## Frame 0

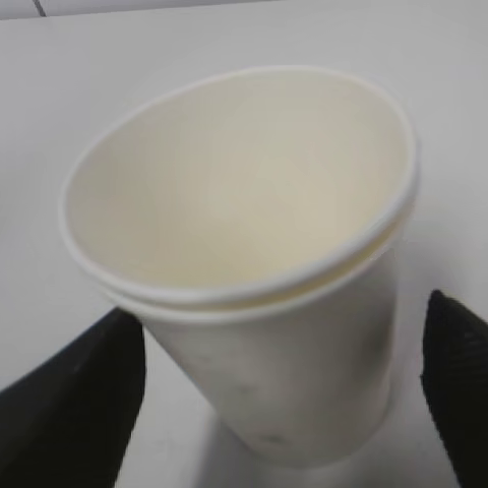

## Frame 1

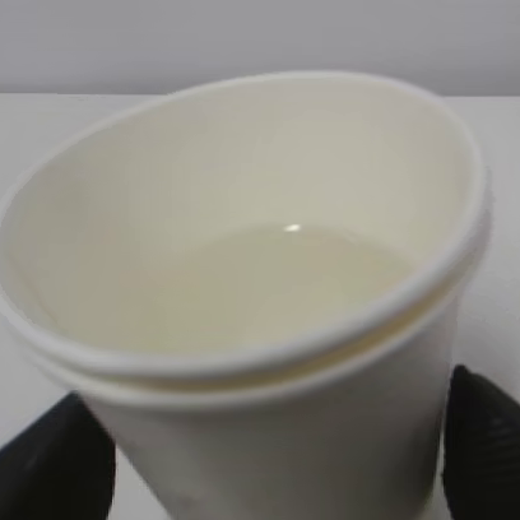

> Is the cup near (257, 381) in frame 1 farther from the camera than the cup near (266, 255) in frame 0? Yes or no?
No.
